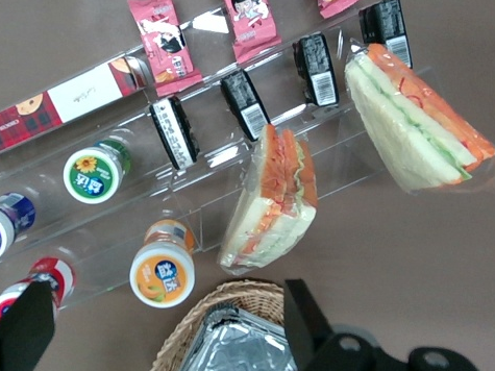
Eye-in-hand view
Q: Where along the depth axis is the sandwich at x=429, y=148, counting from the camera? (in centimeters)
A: 31.3 centimeters.
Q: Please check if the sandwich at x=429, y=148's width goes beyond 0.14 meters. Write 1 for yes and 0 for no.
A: 0
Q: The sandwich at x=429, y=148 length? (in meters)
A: Maybe 0.139 meters.
